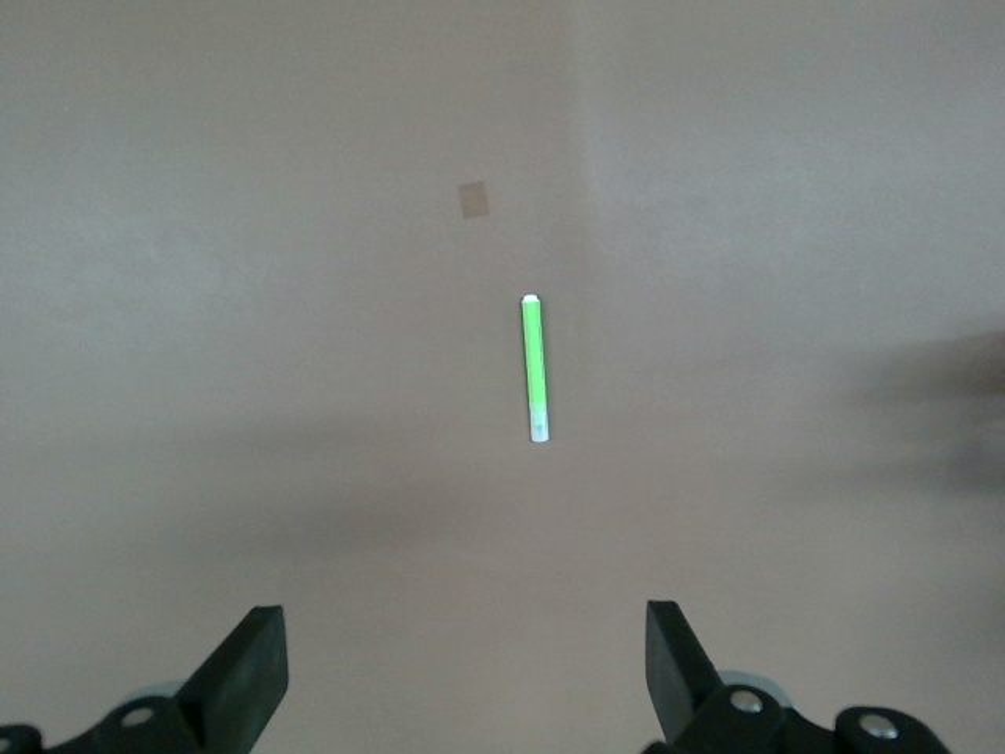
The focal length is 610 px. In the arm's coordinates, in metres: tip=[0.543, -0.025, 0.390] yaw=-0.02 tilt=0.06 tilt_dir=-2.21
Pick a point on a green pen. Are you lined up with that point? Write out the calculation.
Green pen: at (534, 369)
Going straight down, the gripper lands at: (511, 392)
Error right in the image ≈ 0.022 m
Error up in the image ≈ 0.020 m
Image right, in the arm's axes = (cos(yaw), sin(yaw)) = (cos(-0.02), sin(-0.02)) = (1.000, -0.020)
Image up, in the arm's axes = (-sin(yaw), cos(yaw)) = (0.020, 1.000)
Move = error right × image right + error up × image up = 0.022 × (1.000, -0.020) + 0.020 × (0.020, 1.000) = (0.022, 0.020) m
Target = tip + move = (0.543, -0.025) + (0.022, 0.020) = (0.565, -0.005) m
Length of the move = √(0.022² + 0.020²) = 0.030 m
Lined up (within 0.02 m)? 0.030 ≥ 0.02, so no
